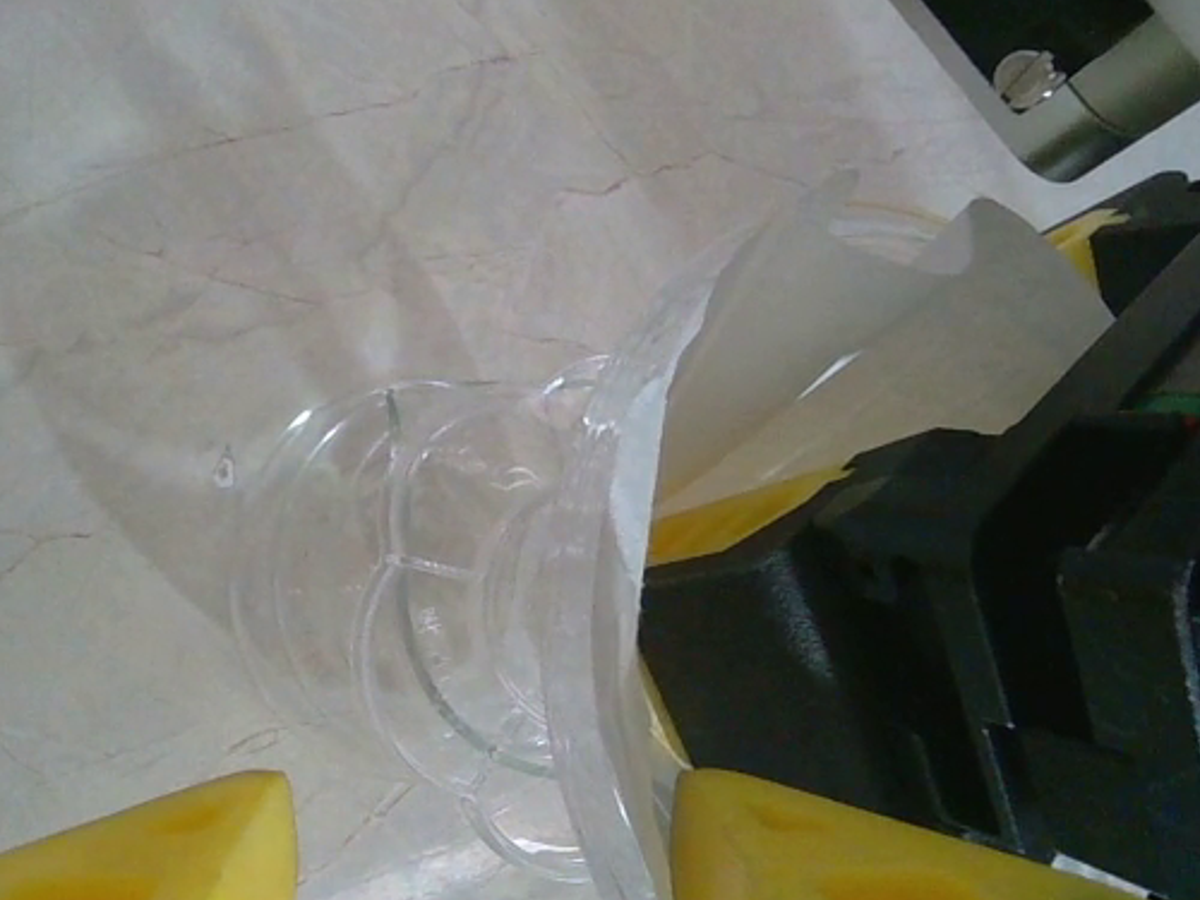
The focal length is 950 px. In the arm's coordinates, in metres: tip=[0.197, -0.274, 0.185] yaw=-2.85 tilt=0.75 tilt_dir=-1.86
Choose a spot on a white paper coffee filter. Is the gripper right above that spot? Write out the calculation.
White paper coffee filter: at (874, 354)
Spot straight below the gripper: (182, 692)
Offset right in the image ≈ 0.089 m
Offset up in the image ≈ 0.063 m
Image right, in the arm's axes = (cos(yaw), sin(yaw)) = (cos(-2.85), sin(-2.85)) = (-0.958, -0.287)
Image up, in the arm's axes = (-sin(yaw), cos(yaw)) = (0.287, -0.958)
Move = offset right × image right + offset up × image up = 0.089 × (-0.958, -0.287) + 0.063 × (0.287, -0.958) = (-0.067, -0.086) m
Target = tip + move = (0.197, -0.274) + (-0.067, -0.086) = (0.130, -0.360) m
Length of the move = √((-0.067)² + (-0.086)²) = 0.109 m
Lined up (within 0.02 m)? 0.109 ≥ 0.02, so no
